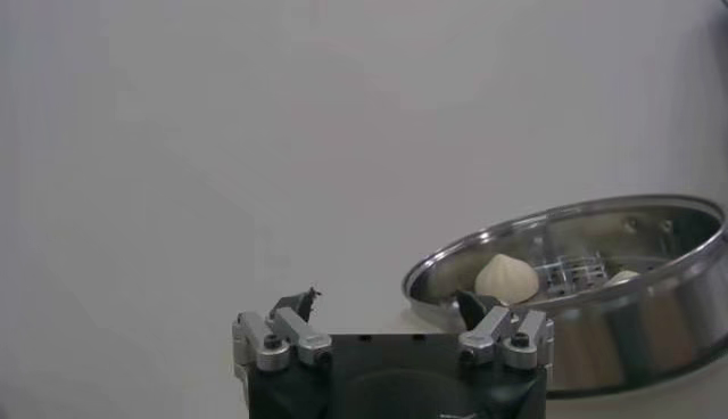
**Determine the distance from the steamer at (637, 309) to the spot at pixel (191, 239). In inches, please. Number only.**
23.4

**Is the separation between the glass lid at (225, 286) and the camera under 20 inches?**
Can't see any glass lid.

**If I'm looking through this camera, how far away is the spot at pixel (60, 75) in inches? Number only.**
22.3

